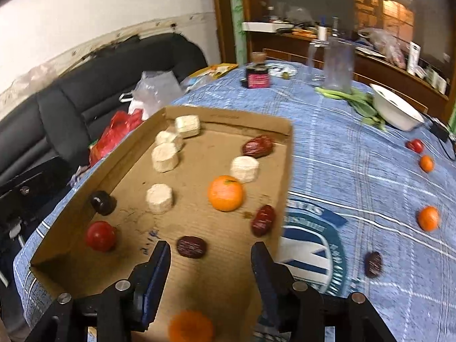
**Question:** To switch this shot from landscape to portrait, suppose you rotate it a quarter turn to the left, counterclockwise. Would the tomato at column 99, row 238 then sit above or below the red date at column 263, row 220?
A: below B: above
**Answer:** A

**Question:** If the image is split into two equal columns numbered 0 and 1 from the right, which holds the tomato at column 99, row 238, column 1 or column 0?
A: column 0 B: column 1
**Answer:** B

